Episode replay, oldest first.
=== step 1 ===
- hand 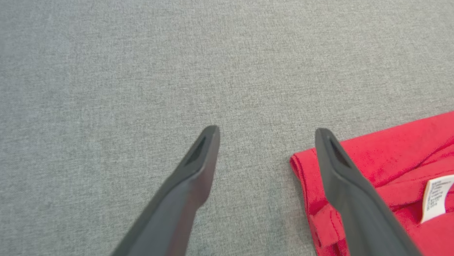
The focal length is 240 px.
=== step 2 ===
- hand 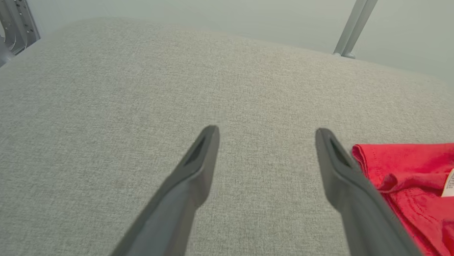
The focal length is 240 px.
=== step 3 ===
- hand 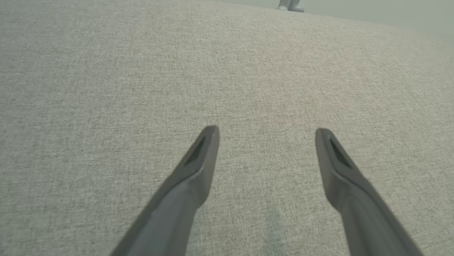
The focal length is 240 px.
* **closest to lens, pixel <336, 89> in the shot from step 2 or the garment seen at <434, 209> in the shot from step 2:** the garment seen at <434, 209> in the shot from step 2
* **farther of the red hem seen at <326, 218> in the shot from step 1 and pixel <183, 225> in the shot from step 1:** the red hem seen at <326, 218> in the shot from step 1
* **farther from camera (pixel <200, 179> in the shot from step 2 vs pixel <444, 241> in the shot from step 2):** pixel <444, 241> in the shot from step 2
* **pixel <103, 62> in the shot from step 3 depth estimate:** 20.3 cm
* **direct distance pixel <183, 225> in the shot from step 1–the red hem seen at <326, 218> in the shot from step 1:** 10.5 cm
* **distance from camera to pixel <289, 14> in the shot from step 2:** 65.7 cm
